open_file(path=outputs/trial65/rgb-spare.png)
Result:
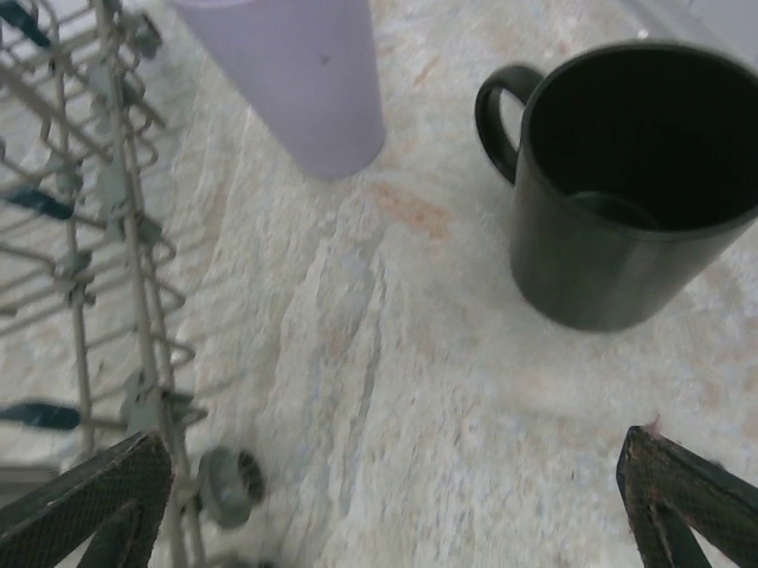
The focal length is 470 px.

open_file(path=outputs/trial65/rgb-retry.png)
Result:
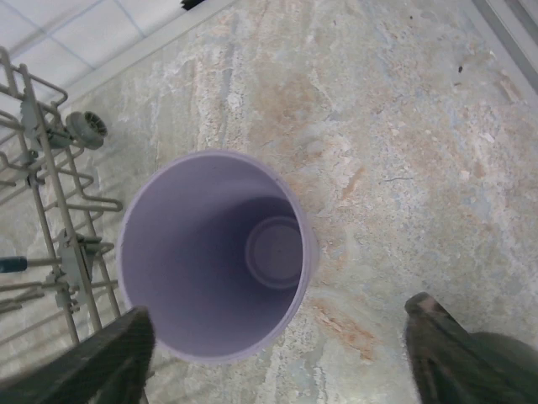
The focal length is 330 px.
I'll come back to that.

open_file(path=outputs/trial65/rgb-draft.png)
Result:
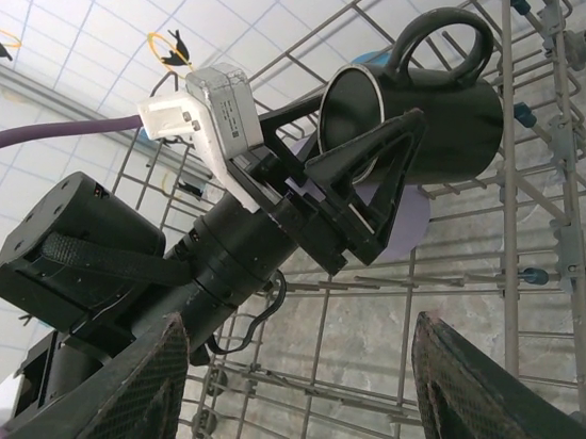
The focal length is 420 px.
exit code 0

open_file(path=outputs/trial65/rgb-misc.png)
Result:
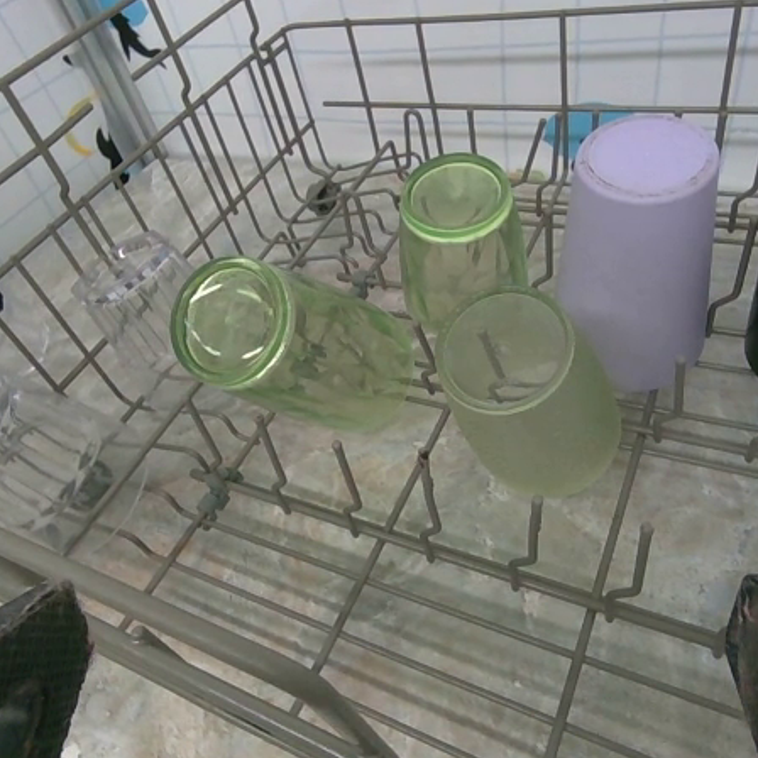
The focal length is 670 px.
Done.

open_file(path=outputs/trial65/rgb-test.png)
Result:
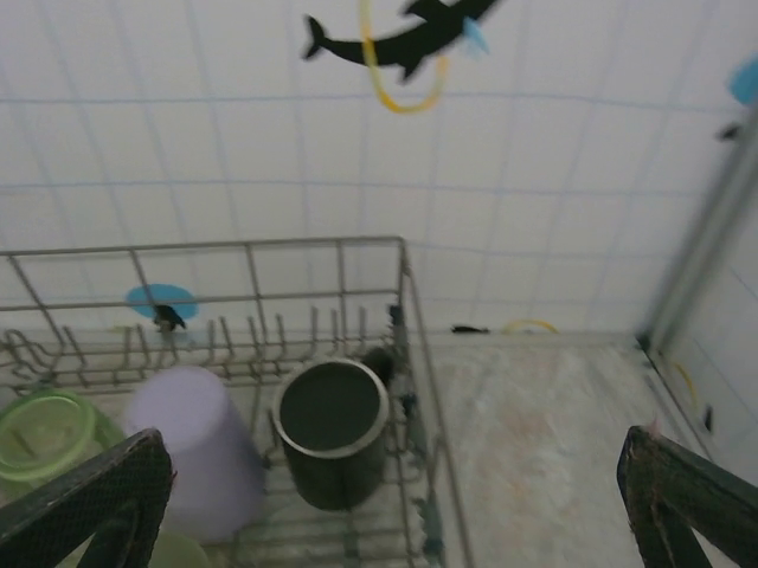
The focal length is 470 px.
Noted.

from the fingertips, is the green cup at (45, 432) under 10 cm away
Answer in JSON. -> {"value": false}
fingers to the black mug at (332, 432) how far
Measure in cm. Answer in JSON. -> {"value_cm": 23.0}
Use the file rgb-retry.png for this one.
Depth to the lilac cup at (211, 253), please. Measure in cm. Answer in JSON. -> {"value_cm": 20.7}
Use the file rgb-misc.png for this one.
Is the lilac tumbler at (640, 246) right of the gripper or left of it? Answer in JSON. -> {"value": "right"}
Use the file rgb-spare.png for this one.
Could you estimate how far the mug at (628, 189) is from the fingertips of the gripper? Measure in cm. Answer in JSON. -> {"value_cm": 19.7}
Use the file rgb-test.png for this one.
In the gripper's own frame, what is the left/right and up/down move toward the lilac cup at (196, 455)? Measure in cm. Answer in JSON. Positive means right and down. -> {"right_cm": -11.9, "down_cm": 14.6}
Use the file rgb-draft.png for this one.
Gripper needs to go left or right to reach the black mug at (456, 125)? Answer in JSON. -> {"value": "right"}
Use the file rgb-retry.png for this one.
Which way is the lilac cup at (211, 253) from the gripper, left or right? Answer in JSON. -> {"value": "left"}
